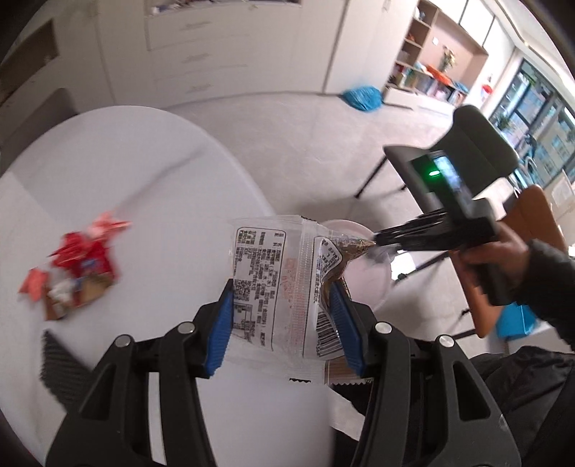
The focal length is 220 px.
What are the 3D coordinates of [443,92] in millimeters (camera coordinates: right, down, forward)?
(2491, -2214, 2248)

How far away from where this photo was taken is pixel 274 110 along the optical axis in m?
1.68

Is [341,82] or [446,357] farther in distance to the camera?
[341,82]

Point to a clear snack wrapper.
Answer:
(280,283)

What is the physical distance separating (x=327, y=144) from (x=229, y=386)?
1.63 meters

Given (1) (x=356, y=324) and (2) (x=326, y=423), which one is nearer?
(1) (x=356, y=324)

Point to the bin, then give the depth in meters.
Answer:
[373, 266], 0.590 meters

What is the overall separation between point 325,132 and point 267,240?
1741 mm

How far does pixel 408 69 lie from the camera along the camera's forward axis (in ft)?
5.99

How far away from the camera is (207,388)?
0.17 metres

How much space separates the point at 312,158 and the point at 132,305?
4.636 feet

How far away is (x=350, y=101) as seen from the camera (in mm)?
1941

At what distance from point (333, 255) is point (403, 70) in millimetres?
2995

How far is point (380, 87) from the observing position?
196.3cm

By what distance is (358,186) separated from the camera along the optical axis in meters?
1.37

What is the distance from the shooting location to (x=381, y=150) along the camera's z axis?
5.376ft

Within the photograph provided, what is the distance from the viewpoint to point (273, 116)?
1.63 meters

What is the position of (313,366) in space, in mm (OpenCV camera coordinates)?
(15, 67, 98)
